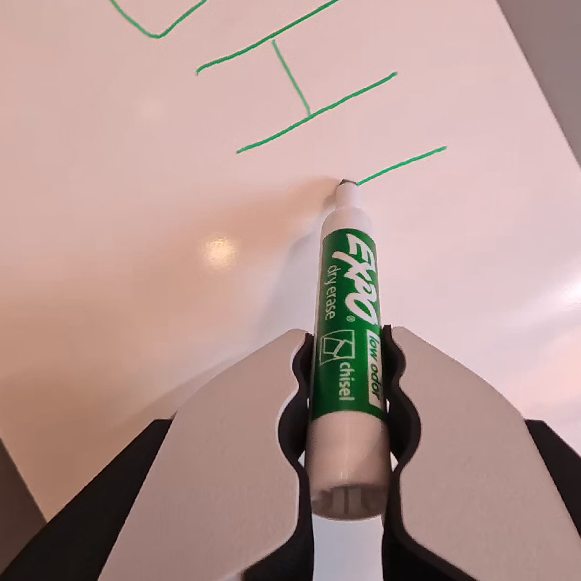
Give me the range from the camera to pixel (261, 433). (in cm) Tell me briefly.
Along the camera's viewing axis, pixel (261, 433) is 8.9 cm out.
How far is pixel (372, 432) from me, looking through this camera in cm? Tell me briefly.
Along the camera's viewing axis, pixel (372, 432) is 9.5 cm out.
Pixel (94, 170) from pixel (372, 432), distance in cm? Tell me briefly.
distance from pixel (94, 170) to pixel (372, 432) is roughly 15.0 cm
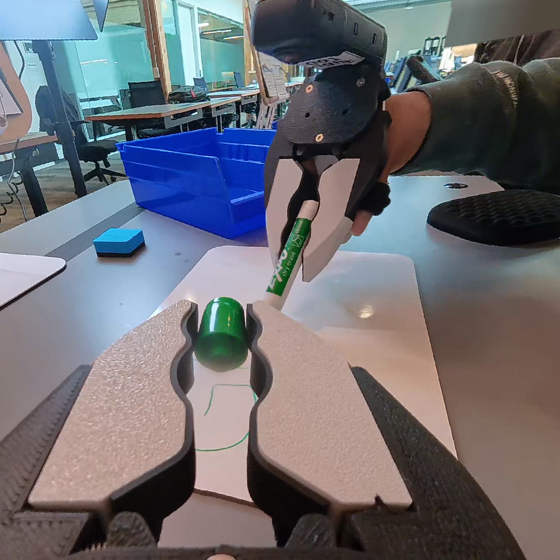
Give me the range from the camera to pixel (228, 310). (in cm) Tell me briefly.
Along the camera's viewing axis, pixel (228, 310) is 12.6 cm out.
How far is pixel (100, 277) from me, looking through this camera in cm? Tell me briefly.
Along the camera's viewing axis, pixel (100, 277) is 39.1 cm out.
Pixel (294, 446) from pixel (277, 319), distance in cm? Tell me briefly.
distance from pixel (294, 446) to pixel (277, 319) is roughly 4.9 cm
